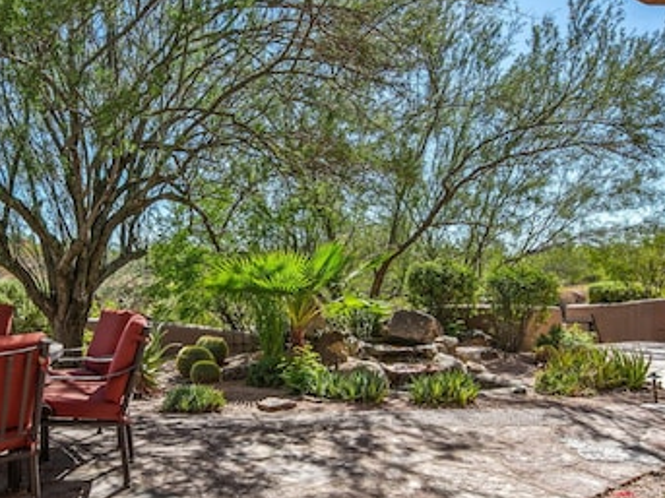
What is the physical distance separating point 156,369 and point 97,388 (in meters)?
3.83

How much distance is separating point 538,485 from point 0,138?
5.89m

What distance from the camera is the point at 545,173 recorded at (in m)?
11.7

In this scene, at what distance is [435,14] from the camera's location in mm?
6541

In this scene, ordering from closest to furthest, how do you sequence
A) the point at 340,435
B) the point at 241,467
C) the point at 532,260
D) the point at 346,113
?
the point at 241,467, the point at 340,435, the point at 346,113, the point at 532,260

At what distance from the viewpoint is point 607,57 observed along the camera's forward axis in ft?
33.1

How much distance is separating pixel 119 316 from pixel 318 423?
5.97 ft

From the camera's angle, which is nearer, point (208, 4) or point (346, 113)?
point (208, 4)

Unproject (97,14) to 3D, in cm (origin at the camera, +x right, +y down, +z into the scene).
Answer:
(-223, -223, 598)

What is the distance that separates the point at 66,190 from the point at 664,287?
14.8 meters

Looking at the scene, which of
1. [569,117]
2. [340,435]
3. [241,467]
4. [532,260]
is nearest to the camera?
[241,467]

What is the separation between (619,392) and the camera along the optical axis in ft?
24.1

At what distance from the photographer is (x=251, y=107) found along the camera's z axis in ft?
22.5

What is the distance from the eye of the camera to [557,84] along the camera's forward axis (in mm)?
10164

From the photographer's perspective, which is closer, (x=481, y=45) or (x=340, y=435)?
(x=340, y=435)

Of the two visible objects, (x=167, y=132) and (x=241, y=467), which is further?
(x=167, y=132)

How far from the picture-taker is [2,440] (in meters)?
2.94

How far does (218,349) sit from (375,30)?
4.48m

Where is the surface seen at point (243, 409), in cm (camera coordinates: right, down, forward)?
(-88, 156, 620)

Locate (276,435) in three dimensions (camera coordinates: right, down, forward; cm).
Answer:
(-44, 141, 488)

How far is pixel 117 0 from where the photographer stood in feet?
18.1

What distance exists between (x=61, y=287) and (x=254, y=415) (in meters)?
2.78

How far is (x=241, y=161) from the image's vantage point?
21.3 feet
